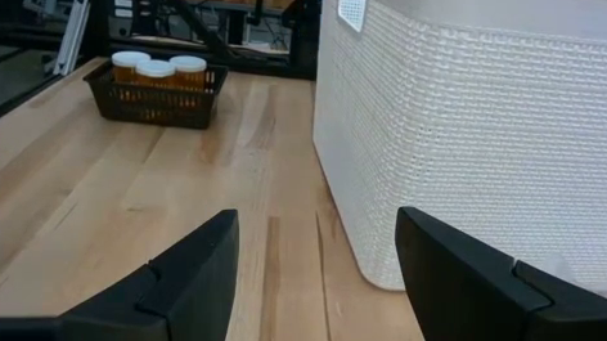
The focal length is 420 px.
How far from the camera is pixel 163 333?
5.6 cm

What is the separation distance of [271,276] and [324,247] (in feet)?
0.190

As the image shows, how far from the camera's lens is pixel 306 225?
37.8 cm

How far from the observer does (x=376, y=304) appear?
311 mm

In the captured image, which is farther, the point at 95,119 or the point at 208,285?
the point at 95,119

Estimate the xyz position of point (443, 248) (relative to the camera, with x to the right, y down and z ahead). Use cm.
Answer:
(2.7, 1.5, 8.3)

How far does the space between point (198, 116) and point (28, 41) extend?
0.444 m

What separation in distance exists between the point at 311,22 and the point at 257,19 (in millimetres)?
1004

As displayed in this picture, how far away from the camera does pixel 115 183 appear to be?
0.388m

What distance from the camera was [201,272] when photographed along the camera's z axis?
0.071 metres

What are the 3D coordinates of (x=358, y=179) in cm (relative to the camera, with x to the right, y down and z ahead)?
(3.9, 0.6, 30.5)

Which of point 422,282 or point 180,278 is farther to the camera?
point 422,282

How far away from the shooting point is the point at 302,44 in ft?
2.349

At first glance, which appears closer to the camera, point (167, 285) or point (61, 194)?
point (167, 285)

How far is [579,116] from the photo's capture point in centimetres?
22.5

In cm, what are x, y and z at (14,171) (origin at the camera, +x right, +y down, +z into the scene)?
(-27.2, 0.1, 38.0)

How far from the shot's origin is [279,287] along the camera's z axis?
0.309m

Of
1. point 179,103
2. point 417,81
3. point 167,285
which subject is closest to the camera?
point 167,285

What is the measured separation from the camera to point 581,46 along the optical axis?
0.202m

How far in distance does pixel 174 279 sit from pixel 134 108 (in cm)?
45.7

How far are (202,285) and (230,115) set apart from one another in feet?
1.677

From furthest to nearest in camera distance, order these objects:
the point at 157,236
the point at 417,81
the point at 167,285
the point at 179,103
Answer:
the point at 179,103, the point at 157,236, the point at 417,81, the point at 167,285

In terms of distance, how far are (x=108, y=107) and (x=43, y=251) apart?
22.4 cm
